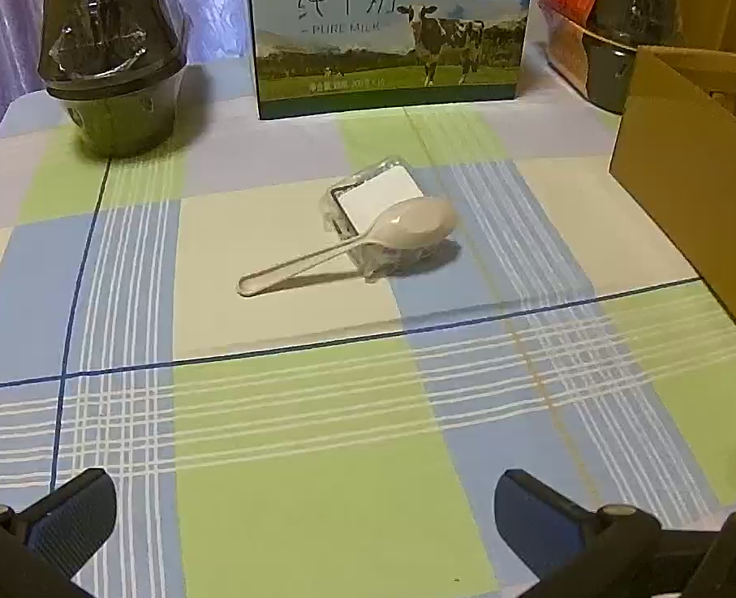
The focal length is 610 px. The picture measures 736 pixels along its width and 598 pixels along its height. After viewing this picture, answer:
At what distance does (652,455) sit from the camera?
12.54 inches

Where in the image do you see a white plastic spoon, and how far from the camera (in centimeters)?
[359,246], 39.4 centimeters

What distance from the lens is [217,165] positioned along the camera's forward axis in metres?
0.505

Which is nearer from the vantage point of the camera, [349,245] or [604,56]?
[349,245]

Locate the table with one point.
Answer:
(303, 462)

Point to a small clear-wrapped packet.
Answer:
(374, 203)

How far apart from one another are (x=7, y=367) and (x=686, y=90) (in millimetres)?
521

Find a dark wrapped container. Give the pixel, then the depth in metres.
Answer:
(115, 48), 0.424 metres

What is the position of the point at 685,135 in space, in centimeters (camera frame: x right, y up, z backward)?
(24.6, 12.7, -41.0)

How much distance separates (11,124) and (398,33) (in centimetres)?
42.3

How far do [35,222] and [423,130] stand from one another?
35.9 centimetres

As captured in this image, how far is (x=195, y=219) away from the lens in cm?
45.2

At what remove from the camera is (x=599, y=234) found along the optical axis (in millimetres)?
461

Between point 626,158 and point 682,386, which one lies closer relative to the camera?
point 682,386

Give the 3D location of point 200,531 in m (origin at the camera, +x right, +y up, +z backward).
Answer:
(-0.082, -0.116, -0.279)

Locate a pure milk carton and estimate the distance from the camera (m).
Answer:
(387, 15), 0.515 m

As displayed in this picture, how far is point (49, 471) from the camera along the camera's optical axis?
295 millimetres

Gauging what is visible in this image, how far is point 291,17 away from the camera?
494 mm

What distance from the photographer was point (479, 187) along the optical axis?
19.49 inches

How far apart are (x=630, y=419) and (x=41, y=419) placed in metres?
0.354

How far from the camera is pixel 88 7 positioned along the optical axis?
0.398 m

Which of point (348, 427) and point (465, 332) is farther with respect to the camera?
point (465, 332)
